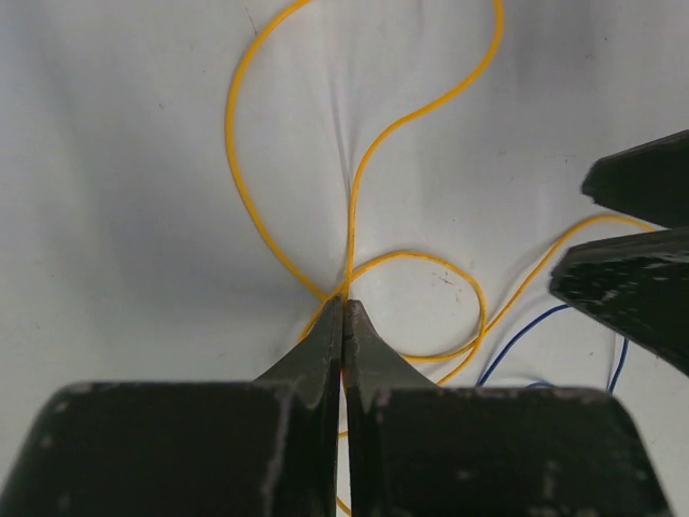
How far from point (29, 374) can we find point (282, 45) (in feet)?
0.426

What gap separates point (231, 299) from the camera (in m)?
0.144

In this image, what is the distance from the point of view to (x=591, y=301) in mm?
99

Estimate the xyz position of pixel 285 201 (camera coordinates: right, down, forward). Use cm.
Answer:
(-2.1, -2.1, 14.4)

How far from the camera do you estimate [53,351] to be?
0.423ft

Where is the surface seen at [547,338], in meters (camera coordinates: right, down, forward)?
(0.092, 0.035, 0.193)

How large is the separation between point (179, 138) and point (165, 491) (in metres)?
0.121

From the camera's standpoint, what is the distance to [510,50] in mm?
161

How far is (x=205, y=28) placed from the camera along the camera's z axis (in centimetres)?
12.7

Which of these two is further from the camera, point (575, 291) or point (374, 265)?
point (374, 265)

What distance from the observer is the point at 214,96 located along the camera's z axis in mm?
131

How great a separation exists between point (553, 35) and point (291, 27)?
0.107 meters

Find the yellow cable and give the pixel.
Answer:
(420, 255)

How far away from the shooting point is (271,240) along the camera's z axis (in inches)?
5.71

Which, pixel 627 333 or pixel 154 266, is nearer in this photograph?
pixel 627 333

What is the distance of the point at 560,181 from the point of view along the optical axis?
0.591 ft

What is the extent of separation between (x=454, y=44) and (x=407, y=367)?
124mm

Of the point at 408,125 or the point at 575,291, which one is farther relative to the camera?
the point at 408,125

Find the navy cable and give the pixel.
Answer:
[512,339]
